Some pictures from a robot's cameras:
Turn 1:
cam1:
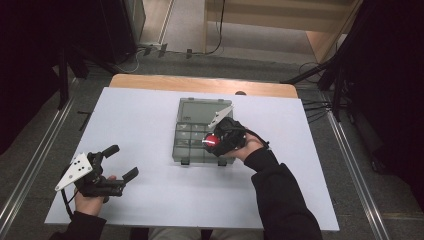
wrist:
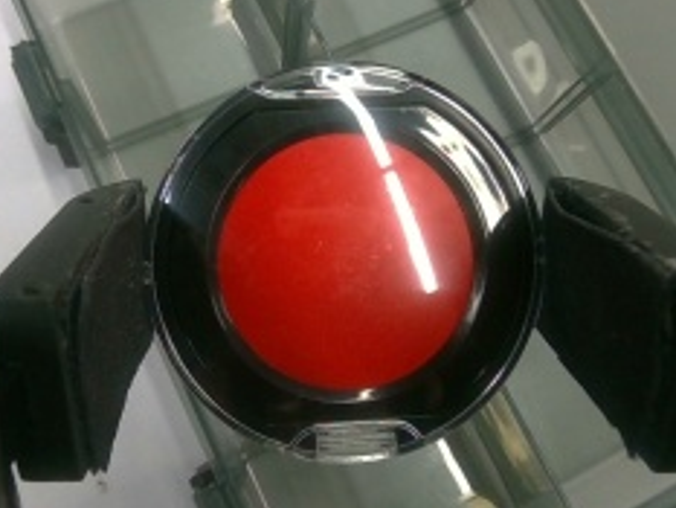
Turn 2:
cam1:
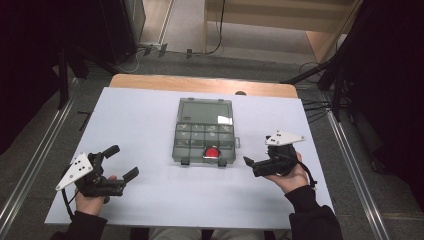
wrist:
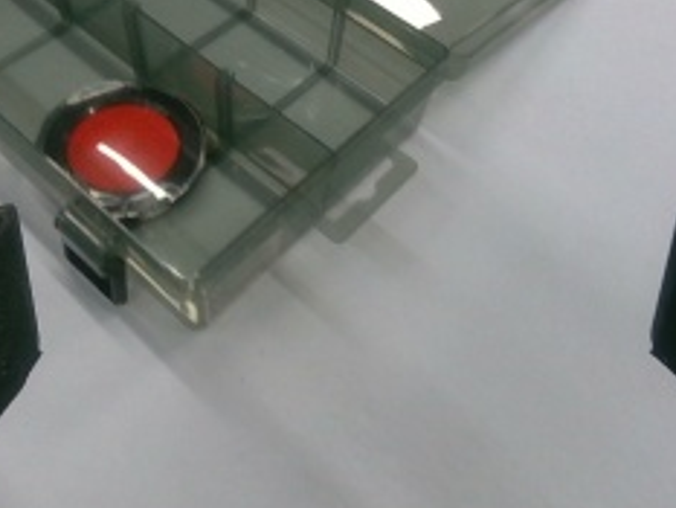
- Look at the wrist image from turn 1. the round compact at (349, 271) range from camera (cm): 8.5
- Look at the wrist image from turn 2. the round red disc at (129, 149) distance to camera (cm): 22.6
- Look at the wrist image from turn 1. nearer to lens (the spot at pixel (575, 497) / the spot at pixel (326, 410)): spot at pixel (326, 410)
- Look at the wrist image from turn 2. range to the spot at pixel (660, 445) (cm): 20.4
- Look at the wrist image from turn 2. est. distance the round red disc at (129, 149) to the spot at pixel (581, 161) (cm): 17.9
